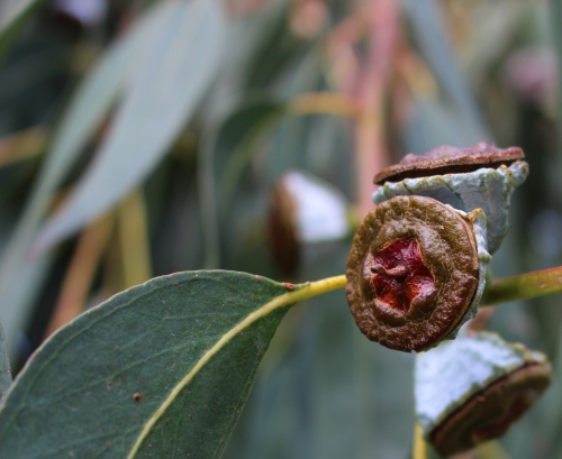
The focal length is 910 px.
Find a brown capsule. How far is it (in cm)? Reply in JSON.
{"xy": [411, 273], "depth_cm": 12.6}
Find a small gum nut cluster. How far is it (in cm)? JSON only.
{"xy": [445, 288], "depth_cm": 12.1}
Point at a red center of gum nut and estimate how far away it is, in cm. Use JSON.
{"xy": [400, 274], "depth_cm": 12.5}
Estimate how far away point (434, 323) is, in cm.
12.1
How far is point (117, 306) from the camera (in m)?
0.126
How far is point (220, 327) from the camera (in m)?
0.133
